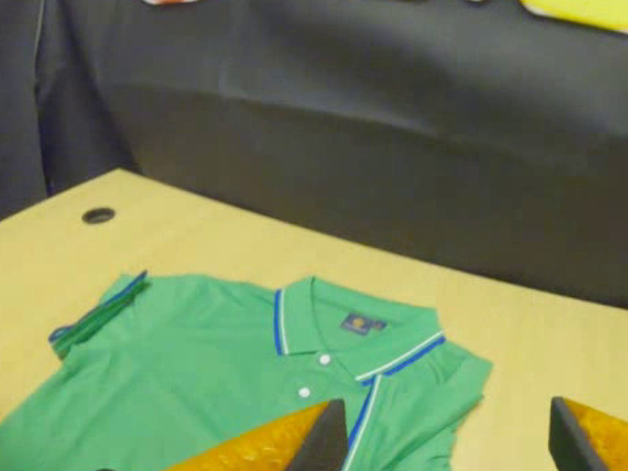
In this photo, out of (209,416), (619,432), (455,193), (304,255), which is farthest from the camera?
(304,255)

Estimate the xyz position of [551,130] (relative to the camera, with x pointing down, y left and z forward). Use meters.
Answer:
(-0.125, -0.240, 0.390)

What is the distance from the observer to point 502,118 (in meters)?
0.413

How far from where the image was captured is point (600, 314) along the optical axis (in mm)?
433

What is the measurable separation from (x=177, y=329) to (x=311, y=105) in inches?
13.09

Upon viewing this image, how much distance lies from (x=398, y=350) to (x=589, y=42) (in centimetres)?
39.9

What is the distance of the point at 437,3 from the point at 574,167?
0.258 metres

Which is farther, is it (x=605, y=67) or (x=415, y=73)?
(x=415, y=73)

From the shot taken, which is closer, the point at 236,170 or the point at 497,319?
the point at 497,319

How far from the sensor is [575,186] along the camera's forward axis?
405mm

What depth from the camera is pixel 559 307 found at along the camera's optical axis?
0.453 meters

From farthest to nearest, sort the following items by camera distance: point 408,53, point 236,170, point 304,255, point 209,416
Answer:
point 236,170
point 304,255
point 408,53
point 209,416

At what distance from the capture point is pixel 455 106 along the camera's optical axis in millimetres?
435

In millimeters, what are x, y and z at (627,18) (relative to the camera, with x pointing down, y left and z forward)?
(-252, -292, 298)

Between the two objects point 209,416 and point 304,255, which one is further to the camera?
point 304,255

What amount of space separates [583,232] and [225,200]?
51.7 cm

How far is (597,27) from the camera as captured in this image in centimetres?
32.1

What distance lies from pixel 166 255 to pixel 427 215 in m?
0.338

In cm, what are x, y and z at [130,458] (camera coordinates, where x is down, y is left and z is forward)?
(17.9, 15.0, 26.1)

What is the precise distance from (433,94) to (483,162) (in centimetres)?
10.3

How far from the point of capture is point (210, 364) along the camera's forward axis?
37.4 centimetres

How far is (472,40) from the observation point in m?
0.397

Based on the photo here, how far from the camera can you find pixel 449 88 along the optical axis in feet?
1.412
